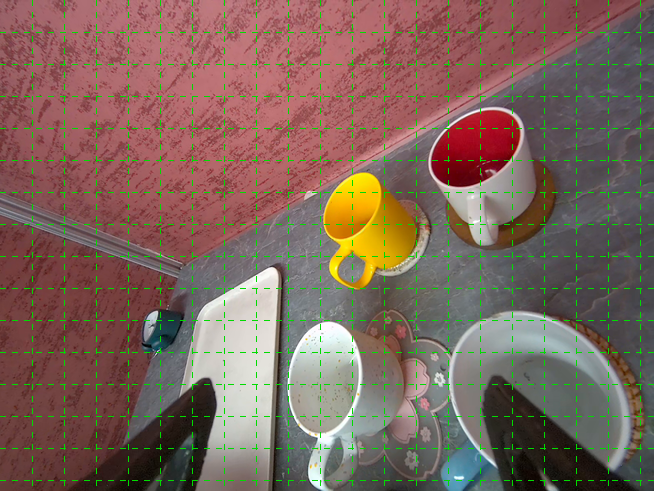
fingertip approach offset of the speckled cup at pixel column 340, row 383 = 157 millimetres
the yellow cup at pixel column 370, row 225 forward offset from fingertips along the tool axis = 196 millimetres
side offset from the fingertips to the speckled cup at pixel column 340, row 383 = 3 millimetres left
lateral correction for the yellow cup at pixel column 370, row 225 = right
